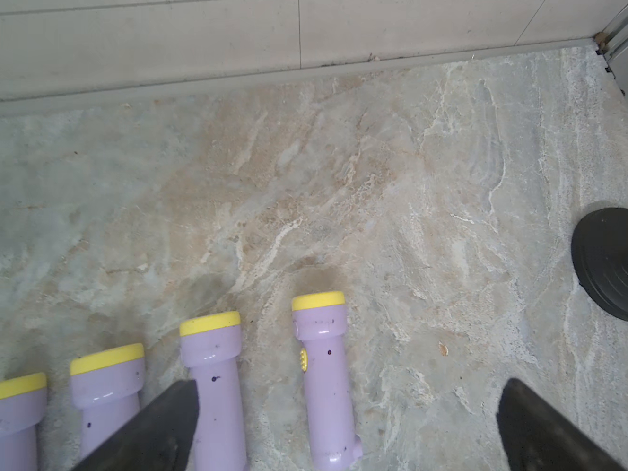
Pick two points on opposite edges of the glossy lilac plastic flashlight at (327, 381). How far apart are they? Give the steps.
Actual size ≈ 3.5 cm
Edge pixels: (304, 385), (349, 379)
Size in pixels = √((349 - 304)² + (385 - 379)²) = 45 px
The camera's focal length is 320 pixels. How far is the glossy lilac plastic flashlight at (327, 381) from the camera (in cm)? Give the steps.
Depth = focal length · actual size / size in pixels = 320 · 3.5 / 45 = 24.9 cm
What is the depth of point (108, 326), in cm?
26.3
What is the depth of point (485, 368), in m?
0.294
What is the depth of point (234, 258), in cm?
29.4
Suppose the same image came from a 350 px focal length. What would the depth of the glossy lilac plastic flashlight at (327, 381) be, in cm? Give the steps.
Depth = focal length · actual size / size in pixels = 350 · 3.5 / 45 = 27.2 cm
